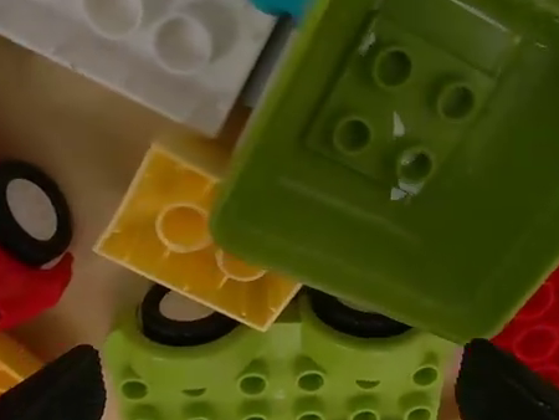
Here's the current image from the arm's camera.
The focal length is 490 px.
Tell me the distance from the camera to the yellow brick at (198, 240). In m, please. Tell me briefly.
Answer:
It's 0.117 m away.
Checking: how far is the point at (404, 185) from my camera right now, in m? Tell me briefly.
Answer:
Somewhere near 0.102 m.
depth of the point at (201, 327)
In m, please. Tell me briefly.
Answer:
About 0.134 m from the camera.
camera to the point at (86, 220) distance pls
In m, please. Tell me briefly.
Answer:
It's 0.136 m away.
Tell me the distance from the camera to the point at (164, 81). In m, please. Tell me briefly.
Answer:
It's 0.110 m away.
